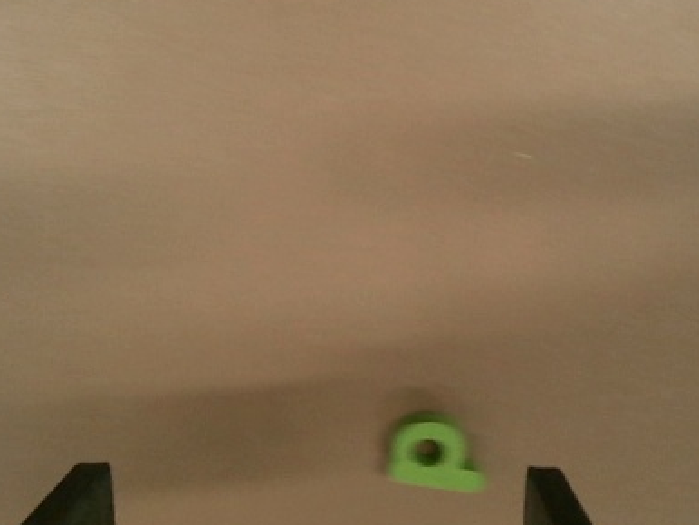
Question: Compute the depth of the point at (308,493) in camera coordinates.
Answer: 9.9 in

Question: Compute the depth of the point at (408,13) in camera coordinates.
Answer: 8.4 in

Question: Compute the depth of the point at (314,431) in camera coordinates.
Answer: 9.7 in

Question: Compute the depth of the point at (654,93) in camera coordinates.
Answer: 8.7 in

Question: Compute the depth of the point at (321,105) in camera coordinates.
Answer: 8.7 in

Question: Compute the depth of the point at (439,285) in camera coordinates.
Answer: 9.2 in

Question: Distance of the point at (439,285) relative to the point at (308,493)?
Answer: 3.5 in

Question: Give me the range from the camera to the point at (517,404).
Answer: 9.6 in

